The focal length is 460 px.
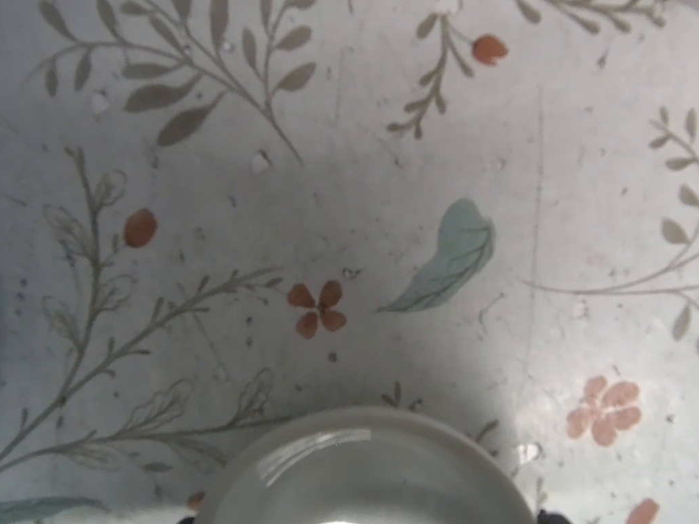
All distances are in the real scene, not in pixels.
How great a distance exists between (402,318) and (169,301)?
0.160 feet

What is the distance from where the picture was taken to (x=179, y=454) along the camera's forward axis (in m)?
0.105

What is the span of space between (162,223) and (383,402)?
0.192ft

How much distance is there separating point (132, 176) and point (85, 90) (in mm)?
16

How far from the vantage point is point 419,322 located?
0.321ft

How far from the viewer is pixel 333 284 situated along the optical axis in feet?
0.317

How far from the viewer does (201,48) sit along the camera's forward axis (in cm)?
8.8

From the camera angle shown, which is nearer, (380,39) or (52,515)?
(380,39)

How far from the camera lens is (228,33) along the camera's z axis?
8.8 centimetres

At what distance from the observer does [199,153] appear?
0.092 m

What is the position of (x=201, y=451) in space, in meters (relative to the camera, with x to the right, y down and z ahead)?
(-0.033, 0.040, 0.105)

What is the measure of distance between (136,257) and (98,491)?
53 millimetres

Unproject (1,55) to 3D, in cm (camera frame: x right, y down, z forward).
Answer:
(-6.4, -3.5, 8.9)

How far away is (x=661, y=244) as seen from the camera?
0.093 metres

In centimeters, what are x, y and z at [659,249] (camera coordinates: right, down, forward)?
(6.5, -0.2, 9.4)

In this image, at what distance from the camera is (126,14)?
0.087 m

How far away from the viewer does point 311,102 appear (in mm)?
90

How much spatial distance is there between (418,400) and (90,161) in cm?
8.1
